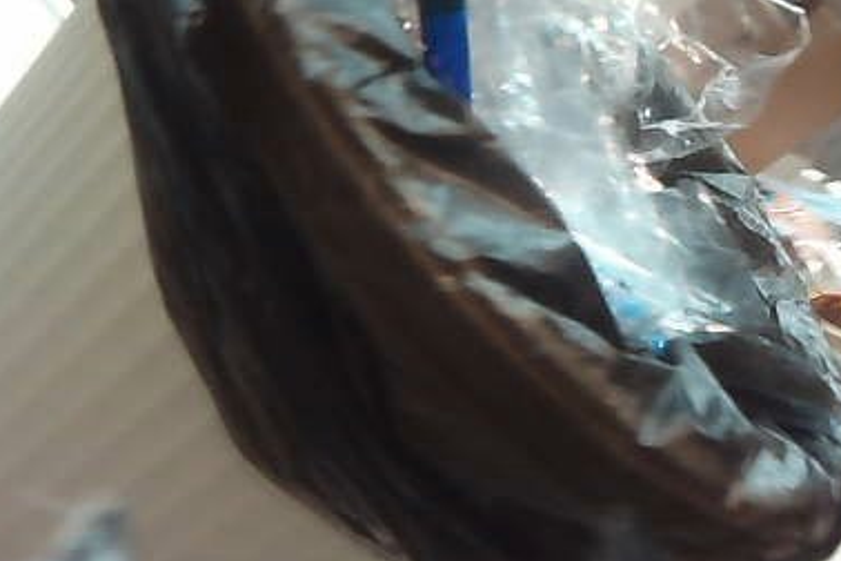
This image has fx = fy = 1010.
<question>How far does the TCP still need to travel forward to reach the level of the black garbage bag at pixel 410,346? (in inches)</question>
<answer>2.6 inches</answer>
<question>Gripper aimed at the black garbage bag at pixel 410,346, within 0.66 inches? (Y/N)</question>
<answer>N</answer>
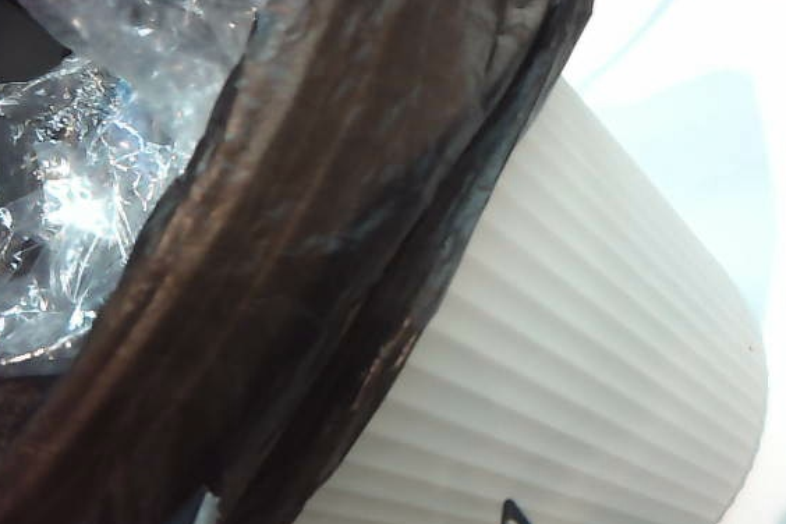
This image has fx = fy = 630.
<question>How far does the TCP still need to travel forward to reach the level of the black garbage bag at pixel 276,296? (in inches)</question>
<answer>1.0 inches</answer>
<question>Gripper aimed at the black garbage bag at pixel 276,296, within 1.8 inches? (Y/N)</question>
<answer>Y</answer>
